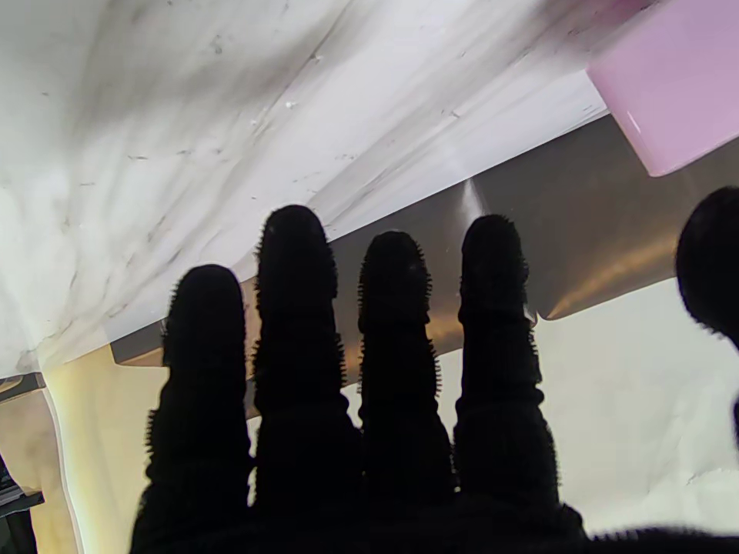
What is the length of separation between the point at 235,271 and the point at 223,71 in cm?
32.4

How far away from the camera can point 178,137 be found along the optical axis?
197mm

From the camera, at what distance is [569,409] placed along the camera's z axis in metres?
0.42

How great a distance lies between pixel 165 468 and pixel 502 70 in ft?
0.85

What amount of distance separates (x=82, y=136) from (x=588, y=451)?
0.47m

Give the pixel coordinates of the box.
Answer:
[717, 68]

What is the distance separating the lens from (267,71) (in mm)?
175

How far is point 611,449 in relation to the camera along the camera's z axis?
404 mm

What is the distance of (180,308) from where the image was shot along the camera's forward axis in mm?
101

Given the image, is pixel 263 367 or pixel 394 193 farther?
pixel 394 193

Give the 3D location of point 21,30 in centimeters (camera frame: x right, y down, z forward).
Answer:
(-9.7, -6.9, 12.1)

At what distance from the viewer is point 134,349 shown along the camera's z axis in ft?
1.97

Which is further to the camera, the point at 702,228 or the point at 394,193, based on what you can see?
the point at 394,193

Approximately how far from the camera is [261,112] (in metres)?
0.20

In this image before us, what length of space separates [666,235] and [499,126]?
21.6 centimetres

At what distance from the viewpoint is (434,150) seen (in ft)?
1.12

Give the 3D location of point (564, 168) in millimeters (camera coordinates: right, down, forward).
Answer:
(210, -117, 440)

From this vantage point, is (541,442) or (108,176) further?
(108,176)
